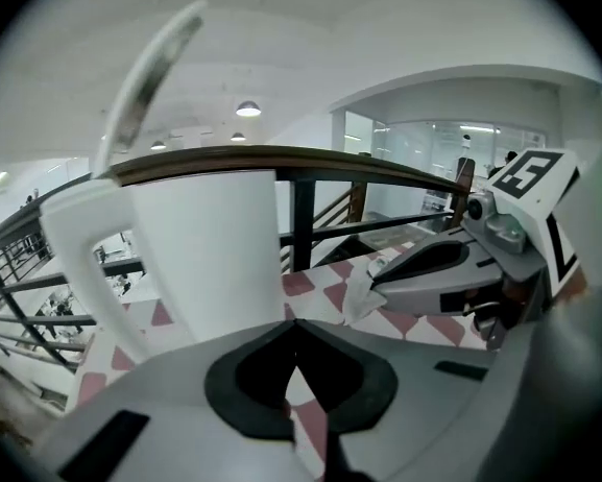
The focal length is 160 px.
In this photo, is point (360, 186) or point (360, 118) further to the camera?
point (360, 118)

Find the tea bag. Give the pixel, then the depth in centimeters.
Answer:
(358, 296), 13.6 centimeters

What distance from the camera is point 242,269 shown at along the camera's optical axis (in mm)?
118

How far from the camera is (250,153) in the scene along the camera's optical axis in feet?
0.95

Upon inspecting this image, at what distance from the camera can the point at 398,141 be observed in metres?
3.15

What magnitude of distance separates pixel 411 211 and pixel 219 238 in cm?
414.0

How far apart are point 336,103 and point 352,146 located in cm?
132.8

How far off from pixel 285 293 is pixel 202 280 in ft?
0.75

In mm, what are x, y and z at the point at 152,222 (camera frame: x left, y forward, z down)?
(90, 73, -11)

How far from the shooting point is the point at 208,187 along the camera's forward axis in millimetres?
82

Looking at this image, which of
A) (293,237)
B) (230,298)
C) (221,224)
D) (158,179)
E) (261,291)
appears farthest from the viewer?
(293,237)

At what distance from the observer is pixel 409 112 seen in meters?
2.19

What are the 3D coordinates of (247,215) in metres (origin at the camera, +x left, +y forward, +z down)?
(0.038, 0.107, -0.018)

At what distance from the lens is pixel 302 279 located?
0.36 meters

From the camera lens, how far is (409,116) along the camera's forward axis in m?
2.39

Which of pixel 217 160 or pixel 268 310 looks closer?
pixel 268 310

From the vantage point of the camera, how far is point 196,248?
0.300 feet

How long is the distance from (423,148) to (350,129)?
171.1 centimetres
